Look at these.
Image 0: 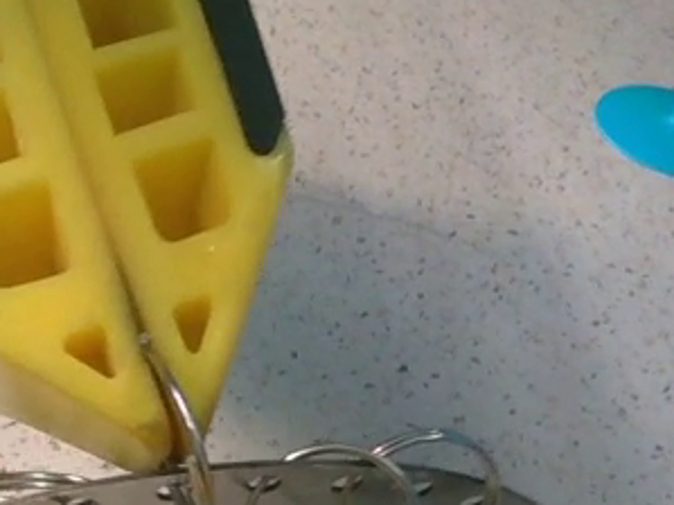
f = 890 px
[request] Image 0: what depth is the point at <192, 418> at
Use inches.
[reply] Around 3.8 inches.
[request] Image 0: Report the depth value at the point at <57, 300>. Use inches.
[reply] Around 3.7 inches.
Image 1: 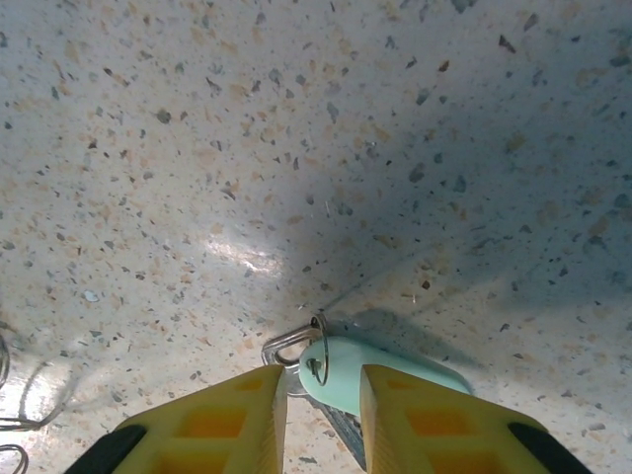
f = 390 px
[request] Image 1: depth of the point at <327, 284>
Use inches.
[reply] Around 4.0 inches.
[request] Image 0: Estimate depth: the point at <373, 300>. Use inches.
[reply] Around 13.7 inches.
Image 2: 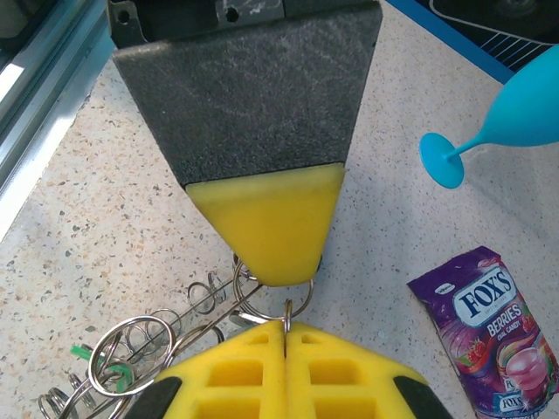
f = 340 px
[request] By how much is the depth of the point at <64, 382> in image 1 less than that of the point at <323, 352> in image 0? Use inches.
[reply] 7.5 inches.
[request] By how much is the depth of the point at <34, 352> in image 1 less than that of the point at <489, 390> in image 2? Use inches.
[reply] 6.4 inches.
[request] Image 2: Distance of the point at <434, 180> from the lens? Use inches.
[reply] Around 15.7 inches.
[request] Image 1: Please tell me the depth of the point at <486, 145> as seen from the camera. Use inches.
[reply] Around 3.2 inches.
